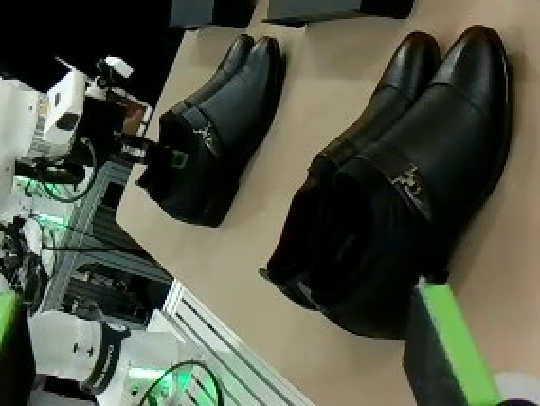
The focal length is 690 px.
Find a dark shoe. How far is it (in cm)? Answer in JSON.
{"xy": [218, 131], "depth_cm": 88.0}
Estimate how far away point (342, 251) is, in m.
0.518
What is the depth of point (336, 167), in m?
0.553
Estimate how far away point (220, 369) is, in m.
1.036
